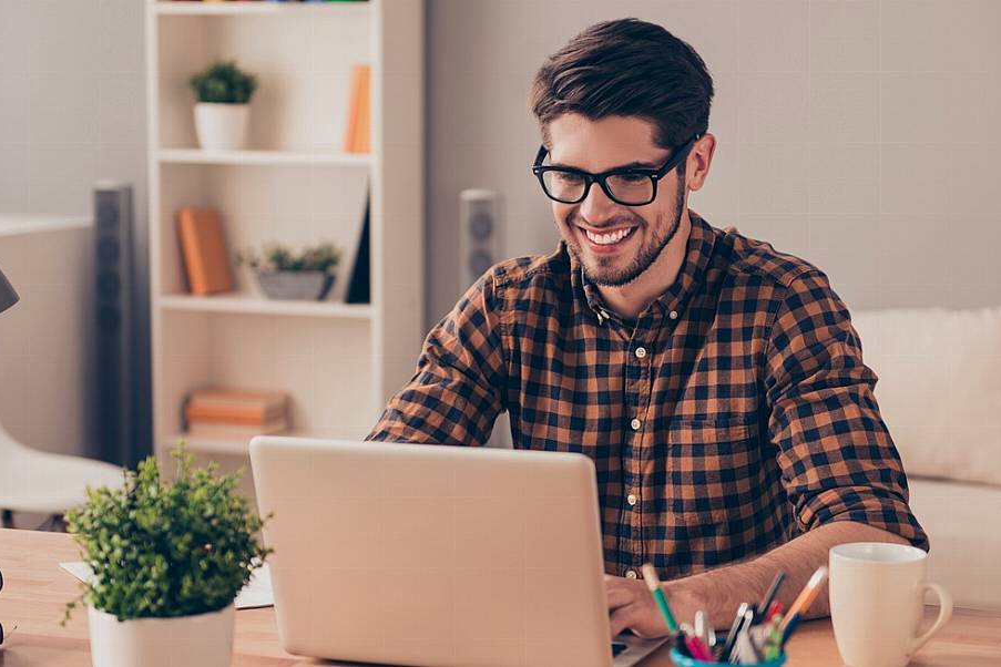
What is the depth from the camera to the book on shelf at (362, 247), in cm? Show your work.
Edge pixels: (366, 191), (366, 304)
Real size parallel to the image plane ≈ 28.9 cm
Size in pixels = 304 − 191 = 113 px
Focal length ≈ 1390 px
Depth = focal length × real size / size in pixels = 1390 × 28.9 / 113 = 355.5 cm
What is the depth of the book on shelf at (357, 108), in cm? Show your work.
Edge pixels: (362, 64), (357, 153)
Real size parallel to the image plane ≈ 22.8 cm
Size in pixels = √((362 − 357)² + (153 − 64)²) = 89 px
Depth = focal length × real size / size in pixels = 1390 × 22.8 / 89 = 356.1 cm
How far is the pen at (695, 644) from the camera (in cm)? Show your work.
Edge pixels: (684, 624), (708, 661)
Real size parallel to the image plane ≈ 3.4 cm
Size in pixels = √((708 − 684)² + (661 − 624)²) = 44 px
Depth = focal length × real size / size in pixels = 1390 × 3.4 / 44 = 107.4 cm
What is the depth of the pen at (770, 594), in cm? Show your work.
Edge pixels: (780, 571), (760, 622)
Real size parallel to the image plane ≈ 4.3 cm
Size in pixels = √((780 − 760)² + (622 − 571)²) = 55 px
Depth = focal length × real size / size in pixels = 1390 × 4.3 / 55 = 108.7 cm
